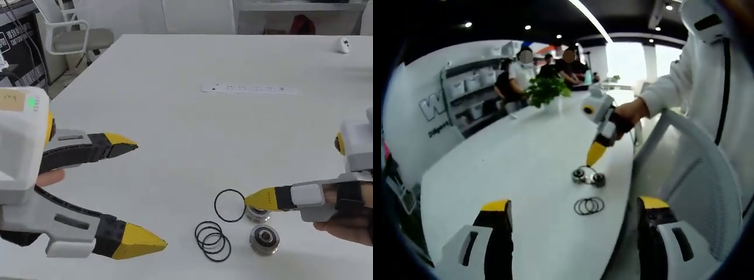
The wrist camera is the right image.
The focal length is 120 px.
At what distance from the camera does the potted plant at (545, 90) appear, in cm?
approx. 81.0 cm
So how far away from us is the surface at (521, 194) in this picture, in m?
approx. 0.298 m
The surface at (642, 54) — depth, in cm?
approx. 347.3 cm
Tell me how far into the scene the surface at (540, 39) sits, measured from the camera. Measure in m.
approx. 2.926 m
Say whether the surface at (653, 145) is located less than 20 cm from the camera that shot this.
no
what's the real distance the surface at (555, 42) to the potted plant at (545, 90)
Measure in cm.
approx. 419.3 cm
